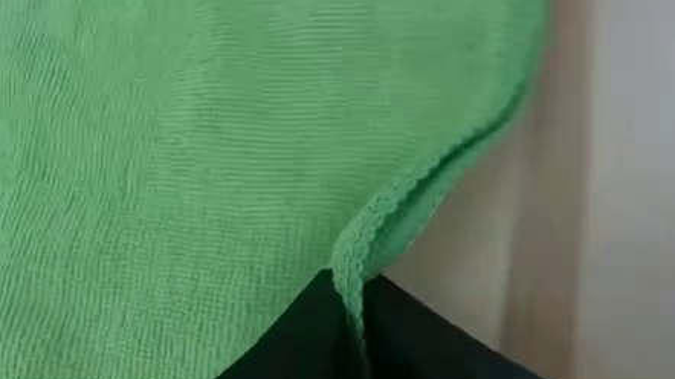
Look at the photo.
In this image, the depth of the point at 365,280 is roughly 4 in.
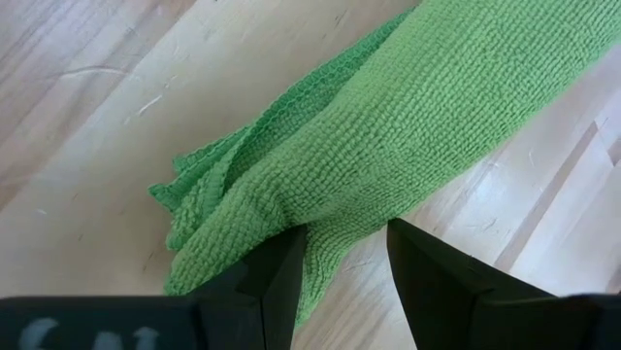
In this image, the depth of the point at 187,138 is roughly 4 in.
